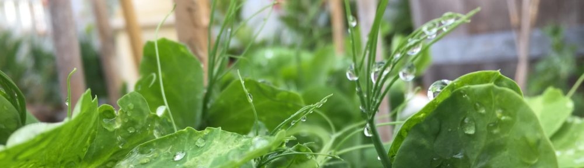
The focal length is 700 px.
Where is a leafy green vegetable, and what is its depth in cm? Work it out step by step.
Pixel: (445, 94)
Endpoints: (389, 149), (499, 73)
Size in pixels = √((499 − 389)² + (149 − 73)²) = 134 px
Real size ≈ 4.3 cm
Depth = focal length × real size / size in pixels = 700 × 4.3 / 134 = 22.5 cm
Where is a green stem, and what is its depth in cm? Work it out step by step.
Pixel: (160, 69)
Endpoints: (164, 16), (175, 130)
Size in pixels = √((175 − 164)² + (130 − 16)²) = 115 px
Real size ≈ 4.4 cm
Depth = focal length × real size / size in pixels = 700 × 4.4 / 115 = 26.8 cm
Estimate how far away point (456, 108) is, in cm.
21.4
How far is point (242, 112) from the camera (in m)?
0.301
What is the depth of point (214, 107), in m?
0.304
